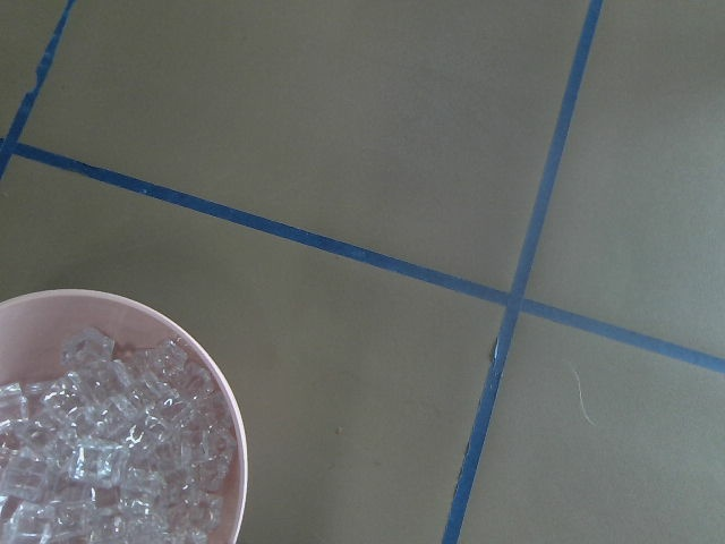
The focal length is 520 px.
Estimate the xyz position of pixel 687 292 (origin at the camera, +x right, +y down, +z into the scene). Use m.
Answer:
(0.241, 0.017, 0.390)

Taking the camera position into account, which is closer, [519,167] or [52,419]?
[52,419]

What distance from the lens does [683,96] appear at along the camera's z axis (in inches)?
16.35

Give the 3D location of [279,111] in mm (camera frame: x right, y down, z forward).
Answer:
(-66, -124, 409)

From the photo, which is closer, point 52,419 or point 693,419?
point 52,419

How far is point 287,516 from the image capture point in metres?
0.362

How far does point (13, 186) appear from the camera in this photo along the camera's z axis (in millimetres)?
397

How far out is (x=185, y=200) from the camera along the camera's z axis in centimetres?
39.6

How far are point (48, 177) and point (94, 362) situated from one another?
158 mm

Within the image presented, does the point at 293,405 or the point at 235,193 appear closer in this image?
the point at 293,405

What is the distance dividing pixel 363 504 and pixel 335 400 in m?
0.073

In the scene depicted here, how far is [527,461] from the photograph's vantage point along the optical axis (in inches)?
14.57

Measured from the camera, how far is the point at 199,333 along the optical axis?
381 millimetres

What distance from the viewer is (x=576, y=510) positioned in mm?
365

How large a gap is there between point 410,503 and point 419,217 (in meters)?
0.206

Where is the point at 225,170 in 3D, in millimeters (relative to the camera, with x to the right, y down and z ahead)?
(-105, -76, 401)

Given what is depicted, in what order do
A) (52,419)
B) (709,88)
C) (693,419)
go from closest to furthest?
(52,419), (693,419), (709,88)

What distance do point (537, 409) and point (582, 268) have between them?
0.110 m

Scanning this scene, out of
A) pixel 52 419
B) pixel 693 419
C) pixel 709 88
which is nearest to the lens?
pixel 52 419

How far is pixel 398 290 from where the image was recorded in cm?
38.8

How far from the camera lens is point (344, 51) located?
41.7 cm

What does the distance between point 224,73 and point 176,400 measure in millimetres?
252

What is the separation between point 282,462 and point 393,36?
336 millimetres
